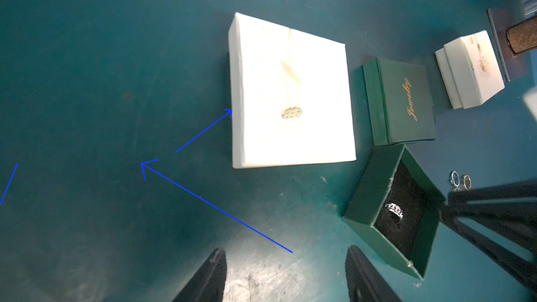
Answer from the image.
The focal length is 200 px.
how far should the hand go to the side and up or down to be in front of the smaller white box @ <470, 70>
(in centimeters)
right by 24 centimetres / up by 3 centimetres
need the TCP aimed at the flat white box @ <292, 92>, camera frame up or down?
up
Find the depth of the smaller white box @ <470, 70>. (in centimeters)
26 centimetres
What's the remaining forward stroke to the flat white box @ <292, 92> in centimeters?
7 centimetres
